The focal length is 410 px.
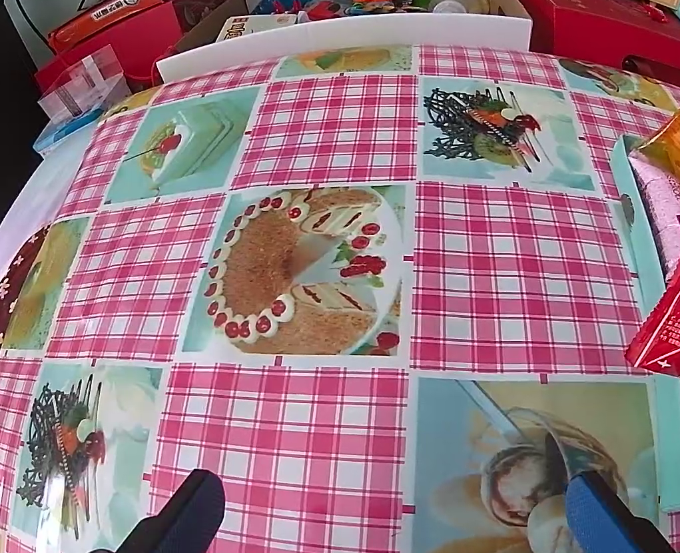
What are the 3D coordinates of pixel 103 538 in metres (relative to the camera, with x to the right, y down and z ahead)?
(-0.131, 0.126, 0.156)

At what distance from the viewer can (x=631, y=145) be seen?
0.22m

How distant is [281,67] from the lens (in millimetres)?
342

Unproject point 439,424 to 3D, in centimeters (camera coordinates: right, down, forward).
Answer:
(4.2, 6.3, 16.3)

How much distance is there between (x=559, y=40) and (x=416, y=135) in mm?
273

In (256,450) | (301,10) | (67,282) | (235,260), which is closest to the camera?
(256,450)

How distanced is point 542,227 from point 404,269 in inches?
3.39

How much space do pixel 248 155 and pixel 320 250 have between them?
0.379 feet

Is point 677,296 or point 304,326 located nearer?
point 677,296

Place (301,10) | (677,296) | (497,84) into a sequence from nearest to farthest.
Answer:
(677,296), (497,84), (301,10)

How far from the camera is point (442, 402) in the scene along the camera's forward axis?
0.17m

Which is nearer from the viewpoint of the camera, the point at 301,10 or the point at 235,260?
the point at 235,260

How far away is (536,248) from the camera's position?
0.681 ft

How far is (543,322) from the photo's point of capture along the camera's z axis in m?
0.18

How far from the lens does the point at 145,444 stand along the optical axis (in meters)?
0.18

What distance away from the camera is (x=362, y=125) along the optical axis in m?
0.29

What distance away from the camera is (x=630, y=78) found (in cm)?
29.1

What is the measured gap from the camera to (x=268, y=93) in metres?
0.32

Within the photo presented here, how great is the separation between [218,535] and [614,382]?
7.82 inches

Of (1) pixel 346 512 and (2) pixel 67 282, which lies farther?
(2) pixel 67 282

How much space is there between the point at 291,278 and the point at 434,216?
8.8 cm

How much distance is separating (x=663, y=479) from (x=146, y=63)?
2.350 feet

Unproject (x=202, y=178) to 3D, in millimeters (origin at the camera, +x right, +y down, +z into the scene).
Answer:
(-103, -76, 289)
